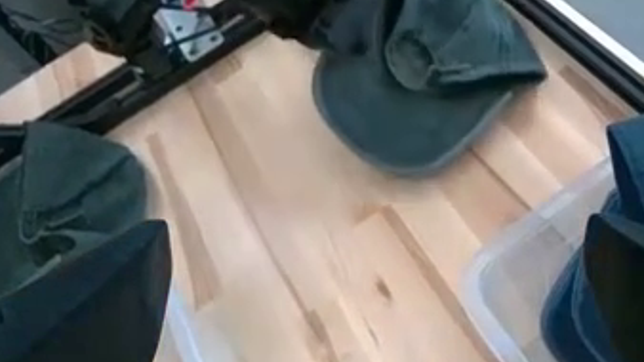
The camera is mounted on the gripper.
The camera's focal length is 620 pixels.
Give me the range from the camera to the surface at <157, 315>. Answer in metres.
Depth: 0.102 metres.
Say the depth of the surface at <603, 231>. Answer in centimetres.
Its depth is about 10.2 centimetres.
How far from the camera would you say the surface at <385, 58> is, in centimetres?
60.5 centimetres or so.
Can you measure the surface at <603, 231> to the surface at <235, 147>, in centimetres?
They're about 60.8 centimetres apart.
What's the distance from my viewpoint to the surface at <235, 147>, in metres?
0.691 metres, roughly.
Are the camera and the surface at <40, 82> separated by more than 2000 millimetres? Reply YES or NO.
NO
